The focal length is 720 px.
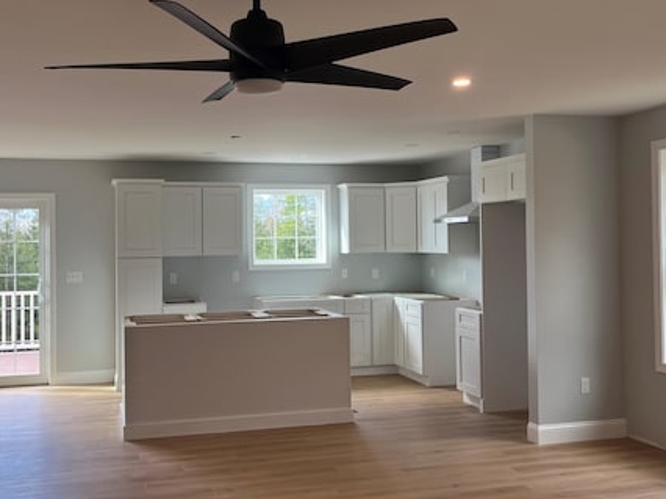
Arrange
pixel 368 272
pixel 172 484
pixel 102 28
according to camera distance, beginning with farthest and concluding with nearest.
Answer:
pixel 368 272
pixel 172 484
pixel 102 28

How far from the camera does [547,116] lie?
5417 mm

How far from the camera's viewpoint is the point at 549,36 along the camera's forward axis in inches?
130

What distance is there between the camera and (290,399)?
604cm

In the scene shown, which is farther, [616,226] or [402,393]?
[402,393]

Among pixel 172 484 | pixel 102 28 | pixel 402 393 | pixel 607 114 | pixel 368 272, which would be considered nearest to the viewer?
pixel 102 28

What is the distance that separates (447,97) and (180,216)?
4.00 metres

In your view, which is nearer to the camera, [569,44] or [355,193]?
[569,44]

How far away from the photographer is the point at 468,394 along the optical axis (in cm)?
685

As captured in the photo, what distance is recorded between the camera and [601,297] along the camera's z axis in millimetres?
5591

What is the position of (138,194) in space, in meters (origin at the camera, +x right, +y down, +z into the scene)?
(-2.07, -0.58, 7.49)

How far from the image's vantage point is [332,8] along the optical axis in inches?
109

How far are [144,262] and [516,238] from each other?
149 inches

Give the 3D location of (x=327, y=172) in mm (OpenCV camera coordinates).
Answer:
(-72, -938, 8739)

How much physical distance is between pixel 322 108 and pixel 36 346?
4704 millimetres

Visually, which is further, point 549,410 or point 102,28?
point 549,410

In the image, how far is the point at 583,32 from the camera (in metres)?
3.22

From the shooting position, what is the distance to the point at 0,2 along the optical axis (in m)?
2.58

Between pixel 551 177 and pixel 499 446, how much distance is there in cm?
204

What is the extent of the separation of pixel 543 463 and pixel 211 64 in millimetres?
3861

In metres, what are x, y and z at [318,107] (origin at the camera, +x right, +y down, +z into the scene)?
(-0.10, -0.98, 4.88)

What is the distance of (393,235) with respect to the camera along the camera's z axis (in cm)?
855

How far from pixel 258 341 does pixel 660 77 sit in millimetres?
3529
